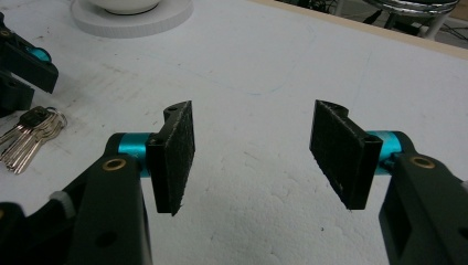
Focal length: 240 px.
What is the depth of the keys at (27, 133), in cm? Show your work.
Actual span: about 2.5 cm
Edges: (17, 124), (40, 146)
Span in the image = sqrt((40 - 17)^2 + (146 - 124)^2) = 32 px
Depth = focal length * actual span / span in the image = 240 * 2.5 / 32 = 18.8 cm
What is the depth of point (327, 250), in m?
0.144
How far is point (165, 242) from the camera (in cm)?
14.5
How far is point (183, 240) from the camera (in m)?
0.147
